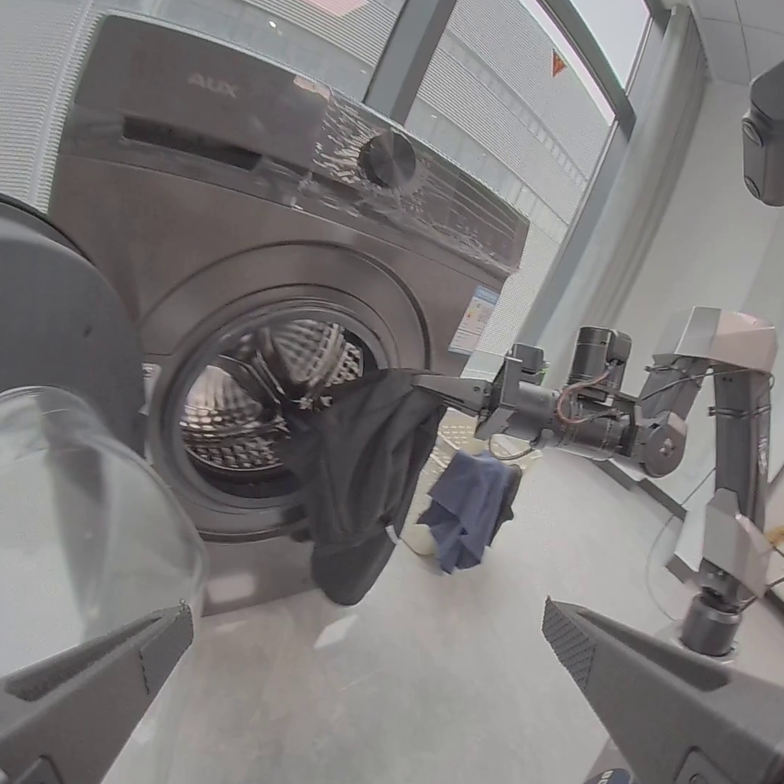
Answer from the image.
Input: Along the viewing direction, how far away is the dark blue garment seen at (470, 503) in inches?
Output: 33.2 inches
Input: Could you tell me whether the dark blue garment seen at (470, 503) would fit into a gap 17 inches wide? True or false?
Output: True
